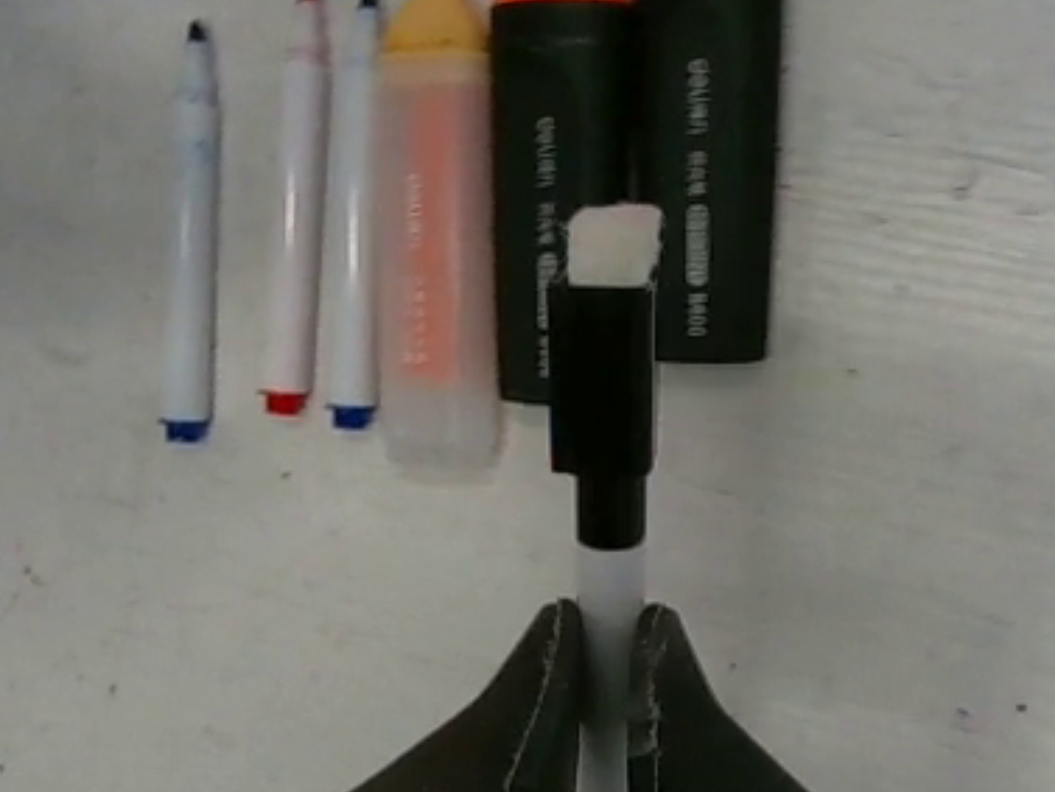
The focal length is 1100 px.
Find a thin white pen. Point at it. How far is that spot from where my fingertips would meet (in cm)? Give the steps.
Where the fingertips would meet: pixel (611, 634), depth ≈ 14.9 cm
Thin white pen: pixel (188, 376), depth ≈ 24.0 cm
Forward = object depth - fingertip depth = 24.0 - 14.9 = 9.1 cm
Right of the fingertips ≈ -9.7 cm
Down from the fingertips ≈ -4.6 cm
Distance = sqrt(forward^2 + right^2 + down^2) = sqrt(9.1^2 + (-9.7)^2 + (-4.6)^2) = 14.1 cm
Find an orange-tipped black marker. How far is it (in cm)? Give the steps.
Pixel: (561, 26)
Edges: (493, 125), (631, 125)
Apparent span = 631 - 493 = 138 px
True span ≈ 2.6 cm
Depth = focal length * true span / apparent span = 1100 * 2.6 / 138 = 20.7 cm
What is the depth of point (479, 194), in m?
0.208
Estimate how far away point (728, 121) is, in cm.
19.2
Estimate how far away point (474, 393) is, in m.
0.214
